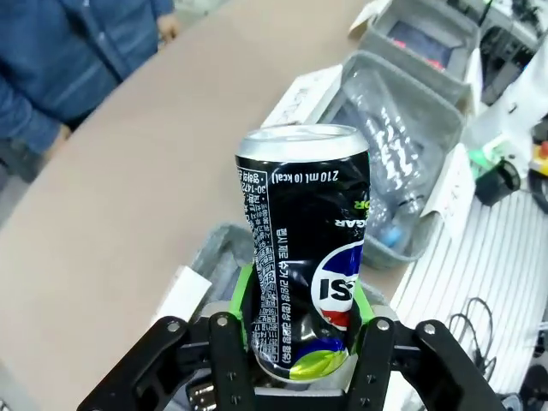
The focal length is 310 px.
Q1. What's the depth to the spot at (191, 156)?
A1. About 47.3 cm.

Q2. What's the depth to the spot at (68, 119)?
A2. About 53.4 cm.

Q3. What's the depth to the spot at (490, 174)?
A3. About 61.9 cm.

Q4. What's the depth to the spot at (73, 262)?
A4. About 40.2 cm.

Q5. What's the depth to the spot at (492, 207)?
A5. About 64.0 cm.

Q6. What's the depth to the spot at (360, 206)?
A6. About 10.7 cm.

